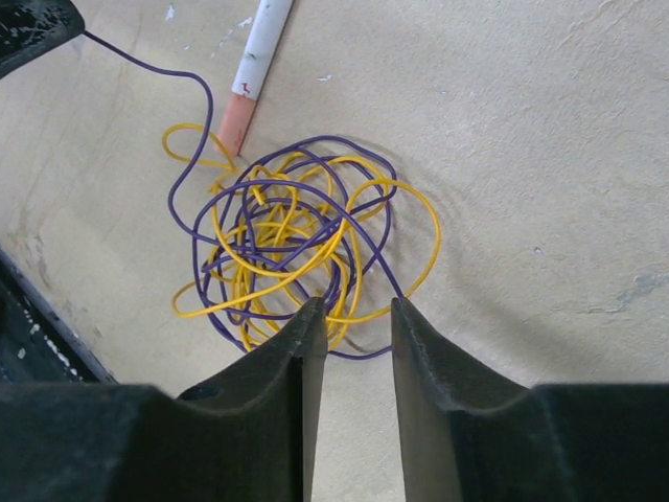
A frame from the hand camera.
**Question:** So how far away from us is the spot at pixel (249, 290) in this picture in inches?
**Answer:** 8.5

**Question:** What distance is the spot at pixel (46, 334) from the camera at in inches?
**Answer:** 13.8

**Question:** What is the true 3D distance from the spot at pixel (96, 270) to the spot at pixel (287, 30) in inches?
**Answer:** 8.0

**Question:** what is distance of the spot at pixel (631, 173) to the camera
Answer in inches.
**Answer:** 5.8

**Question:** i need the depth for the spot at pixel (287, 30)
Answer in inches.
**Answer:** 8.3

